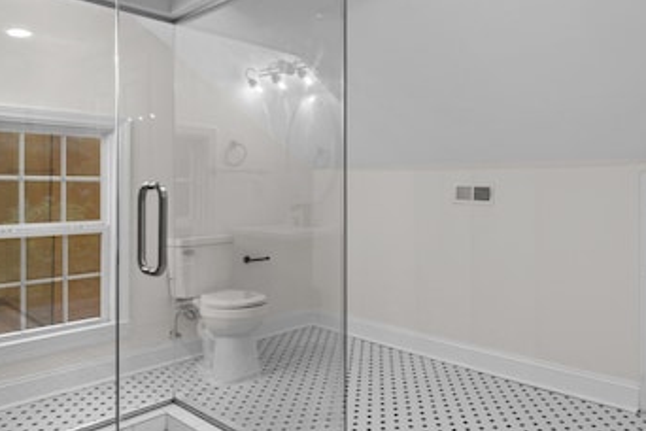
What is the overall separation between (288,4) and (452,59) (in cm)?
110

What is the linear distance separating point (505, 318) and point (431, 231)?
78 cm

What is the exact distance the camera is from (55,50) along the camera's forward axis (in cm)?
197

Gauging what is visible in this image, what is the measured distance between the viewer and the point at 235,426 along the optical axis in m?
2.05

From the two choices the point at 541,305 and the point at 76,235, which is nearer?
the point at 76,235

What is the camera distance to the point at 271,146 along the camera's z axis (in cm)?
191

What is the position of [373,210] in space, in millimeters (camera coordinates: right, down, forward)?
(401, -40, 4130)

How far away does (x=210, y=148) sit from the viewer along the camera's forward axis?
72.8 inches

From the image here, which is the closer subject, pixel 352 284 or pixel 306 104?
pixel 306 104

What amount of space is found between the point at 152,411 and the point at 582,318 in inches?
91.3

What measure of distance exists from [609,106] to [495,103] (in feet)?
1.88

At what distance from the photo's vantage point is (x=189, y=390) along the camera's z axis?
202 centimetres

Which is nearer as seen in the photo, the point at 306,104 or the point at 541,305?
the point at 306,104

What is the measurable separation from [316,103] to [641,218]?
1956 millimetres

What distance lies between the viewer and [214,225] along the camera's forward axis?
6.14 feet

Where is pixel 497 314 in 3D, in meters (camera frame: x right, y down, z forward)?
(1.13, 0.63, 3.38)

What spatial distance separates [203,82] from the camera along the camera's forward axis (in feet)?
6.03

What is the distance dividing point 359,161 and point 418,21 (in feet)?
5.23

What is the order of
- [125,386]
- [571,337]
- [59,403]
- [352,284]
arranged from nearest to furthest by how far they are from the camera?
1. [125,386]
2. [59,403]
3. [571,337]
4. [352,284]

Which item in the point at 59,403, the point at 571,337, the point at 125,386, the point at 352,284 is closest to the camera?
the point at 125,386

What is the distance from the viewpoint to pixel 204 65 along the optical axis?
1.85 m

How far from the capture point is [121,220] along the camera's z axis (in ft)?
5.85

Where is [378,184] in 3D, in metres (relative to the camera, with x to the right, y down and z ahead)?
(0.44, -0.24, 4.08)
